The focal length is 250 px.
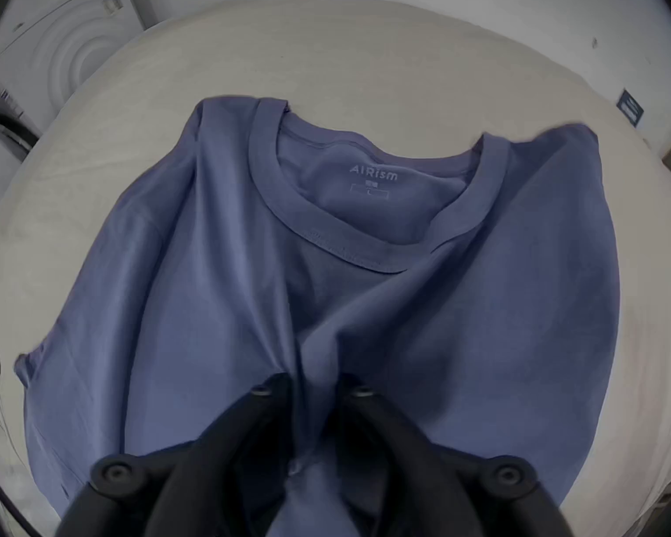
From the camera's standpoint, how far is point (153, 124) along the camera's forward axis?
0.164 m

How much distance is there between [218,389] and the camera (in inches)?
3.89

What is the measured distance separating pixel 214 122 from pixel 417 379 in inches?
7.45

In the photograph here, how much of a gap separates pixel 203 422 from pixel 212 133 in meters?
0.164

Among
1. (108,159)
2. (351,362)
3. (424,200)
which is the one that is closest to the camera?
(351,362)

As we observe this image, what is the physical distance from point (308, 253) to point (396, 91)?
17.2 centimetres

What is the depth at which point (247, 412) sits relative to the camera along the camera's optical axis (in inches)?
2.56

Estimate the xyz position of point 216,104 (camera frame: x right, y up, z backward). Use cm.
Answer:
(-8.0, 11.5, -13.4)

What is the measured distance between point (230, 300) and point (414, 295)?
0.086 m

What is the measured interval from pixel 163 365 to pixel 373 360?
0.107 meters

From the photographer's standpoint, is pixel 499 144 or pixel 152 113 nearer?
pixel 499 144

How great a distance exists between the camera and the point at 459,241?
12.0 centimetres

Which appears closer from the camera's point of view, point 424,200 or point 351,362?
point 351,362

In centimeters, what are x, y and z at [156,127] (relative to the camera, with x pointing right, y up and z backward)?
(-15.8, 12.9, -16.1)

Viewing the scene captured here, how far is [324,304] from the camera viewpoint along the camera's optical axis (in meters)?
0.112

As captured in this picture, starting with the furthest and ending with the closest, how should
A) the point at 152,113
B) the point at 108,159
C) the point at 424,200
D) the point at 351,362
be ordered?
the point at 152,113
the point at 108,159
the point at 424,200
the point at 351,362

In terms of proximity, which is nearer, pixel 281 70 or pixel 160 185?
pixel 160 185

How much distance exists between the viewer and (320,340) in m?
0.098

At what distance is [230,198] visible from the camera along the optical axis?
4.68 inches

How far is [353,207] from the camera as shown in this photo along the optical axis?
12.5 cm

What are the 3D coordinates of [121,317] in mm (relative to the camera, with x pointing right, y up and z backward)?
(-113, -26, -97)

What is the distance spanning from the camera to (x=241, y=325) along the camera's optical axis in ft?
0.347

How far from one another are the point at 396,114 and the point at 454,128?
49 millimetres
